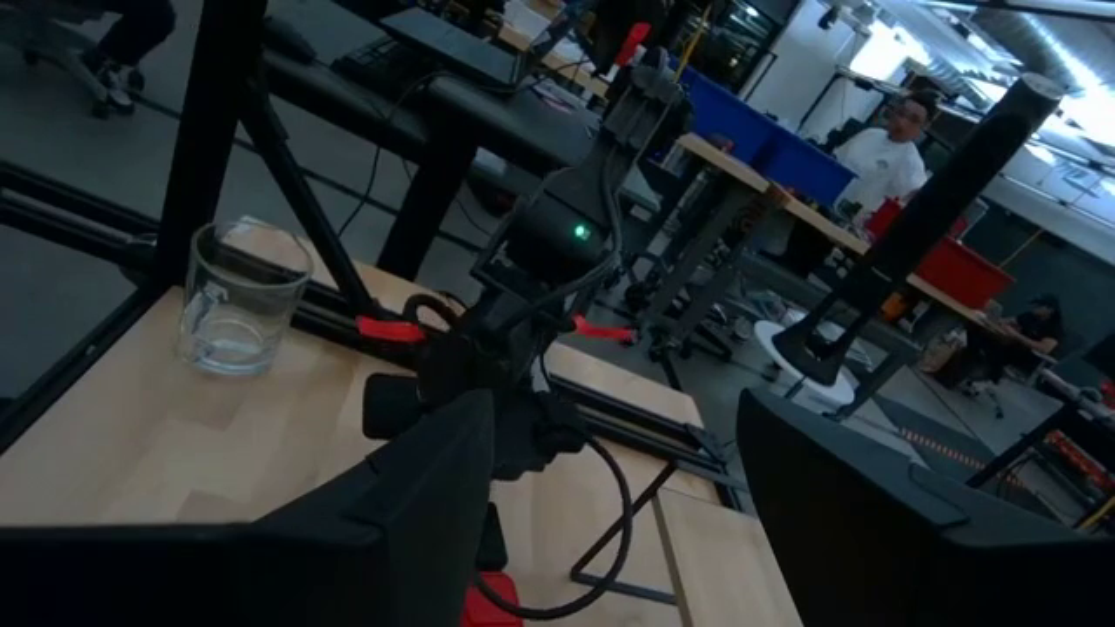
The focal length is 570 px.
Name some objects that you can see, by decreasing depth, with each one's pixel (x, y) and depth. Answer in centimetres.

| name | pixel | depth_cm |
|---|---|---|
| red plastic object | [950, 267] | 258.3 |
| blue plastic bin | [788, 159] | 254.0 |
| white round stool | [838, 394] | 187.7 |
| black laptop | [460, 53] | 104.6 |
| black keyboard | [387, 67] | 100.7 |
| clear drinking glass | [246, 281] | 49.6 |

